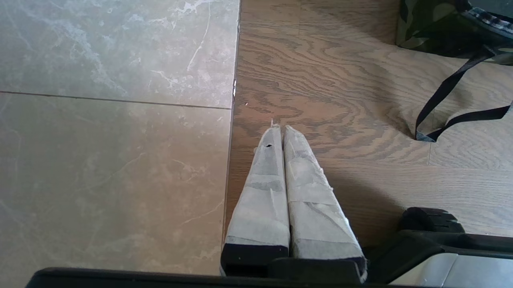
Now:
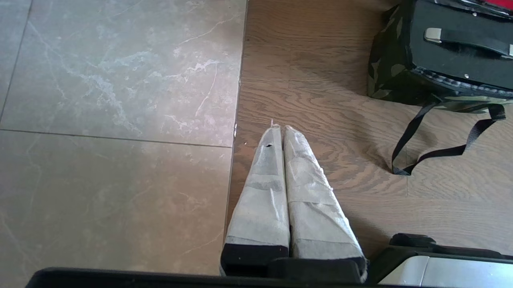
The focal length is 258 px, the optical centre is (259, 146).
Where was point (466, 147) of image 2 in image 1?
[509, 109]
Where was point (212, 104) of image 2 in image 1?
[206, 56]
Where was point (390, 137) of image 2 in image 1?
[416, 97]
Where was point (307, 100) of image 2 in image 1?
[321, 51]
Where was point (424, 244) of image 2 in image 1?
[444, 223]
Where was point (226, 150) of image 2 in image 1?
[225, 112]
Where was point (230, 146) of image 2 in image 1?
[229, 107]
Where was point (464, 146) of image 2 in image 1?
[506, 108]
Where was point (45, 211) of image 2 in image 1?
[33, 179]
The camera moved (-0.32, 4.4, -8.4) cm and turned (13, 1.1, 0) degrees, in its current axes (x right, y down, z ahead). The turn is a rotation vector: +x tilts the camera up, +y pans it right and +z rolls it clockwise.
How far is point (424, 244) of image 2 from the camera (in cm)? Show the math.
Same point in image 1: (444, 223)
Lens distortion: small
With the camera's turn undone = (444, 223) rotated by (-13, -1.1, 0) degrees = (455, 291)
Parallax in y = 291 - 244 = 47 px
Pixels from centre = 291 - 146 = 145 px
Depth = (focal length · move down - pixels from centre · move ahead) / parallax = (258 · 4.4 - 145 · (-8.4)) / 47 = (1135.2 - (-1218)) / 47 = 2353.2 / 47 = 50.1 cm
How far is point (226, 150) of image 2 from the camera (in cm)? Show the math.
Same point in image 1: (225, 112)
Lens distortion: small
With the camera's turn undone = (225, 112) rotated by (-13, -1.1, 0) degrees = (220, 171)
Parallax in y = 171 - 150 = 21 px
Pixels from centre = 171 - 146 = 25 px
Depth = (focal length · move down - pixels from centre · move ahead) / parallax = (258 · 4.4 - 25 · (-8.4)) / 21 = (1135.2 - (-210)) / 21 = 1345.2 / 21 = 64.1 cm
